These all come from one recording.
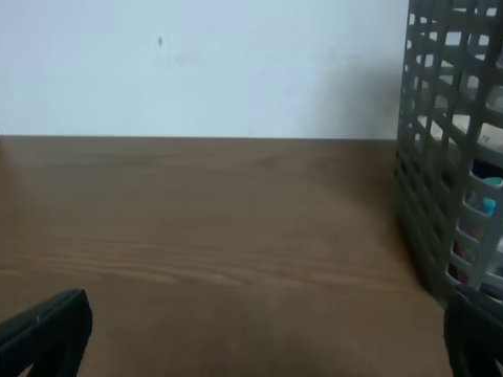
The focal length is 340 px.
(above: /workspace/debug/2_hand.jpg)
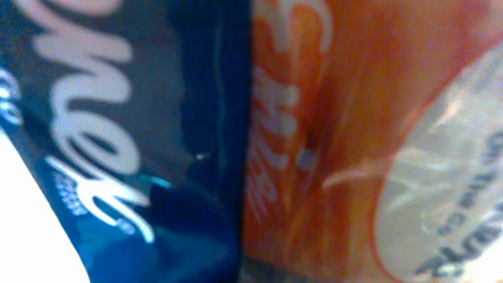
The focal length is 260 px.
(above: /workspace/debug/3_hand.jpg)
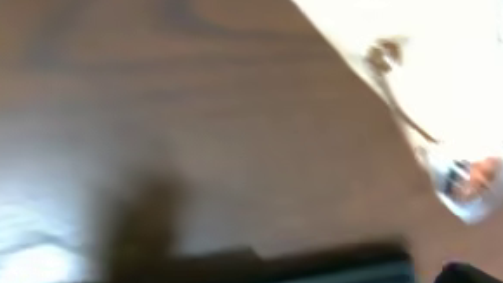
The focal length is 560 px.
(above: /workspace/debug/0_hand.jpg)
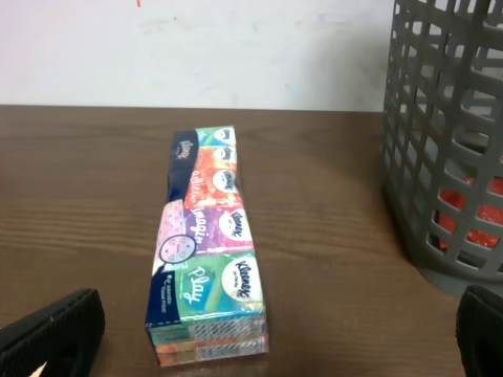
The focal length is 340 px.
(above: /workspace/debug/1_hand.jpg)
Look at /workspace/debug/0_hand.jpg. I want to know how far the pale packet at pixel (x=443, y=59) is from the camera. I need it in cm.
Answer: About 37 cm.
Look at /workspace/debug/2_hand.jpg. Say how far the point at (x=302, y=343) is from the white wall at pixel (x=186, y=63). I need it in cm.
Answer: About 47 cm.
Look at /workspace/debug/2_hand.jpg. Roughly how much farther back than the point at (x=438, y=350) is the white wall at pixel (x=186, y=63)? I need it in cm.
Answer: About 49 cm.
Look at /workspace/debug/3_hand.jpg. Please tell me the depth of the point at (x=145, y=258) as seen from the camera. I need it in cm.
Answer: About 10 cm.
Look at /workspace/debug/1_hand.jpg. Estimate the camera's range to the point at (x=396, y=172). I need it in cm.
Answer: About 33 cm.
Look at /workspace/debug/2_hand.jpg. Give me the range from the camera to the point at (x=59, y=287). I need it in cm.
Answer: About 32 cm.
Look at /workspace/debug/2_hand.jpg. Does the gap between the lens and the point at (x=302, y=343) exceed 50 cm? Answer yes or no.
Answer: No.
